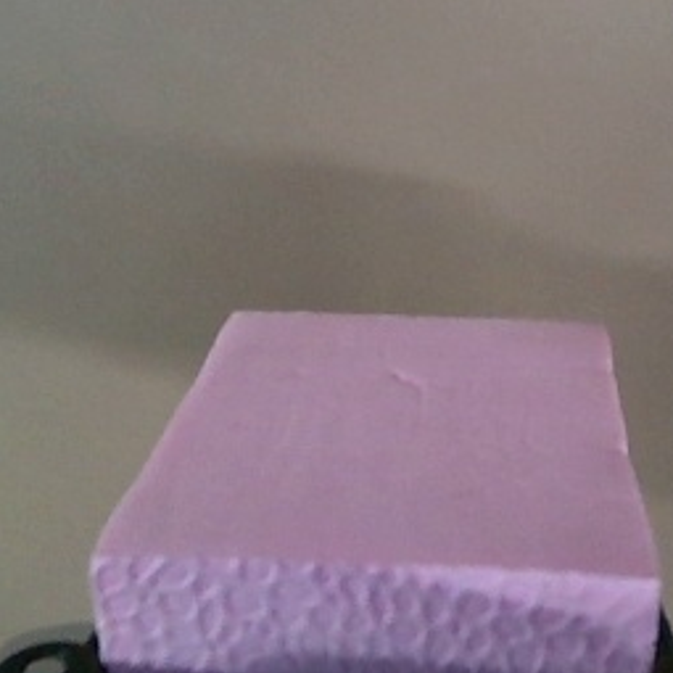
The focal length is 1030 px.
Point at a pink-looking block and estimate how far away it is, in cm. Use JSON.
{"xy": [373, 571], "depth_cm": 10.1}
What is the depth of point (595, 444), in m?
0.126
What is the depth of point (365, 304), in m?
0.260
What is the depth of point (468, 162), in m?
0.239
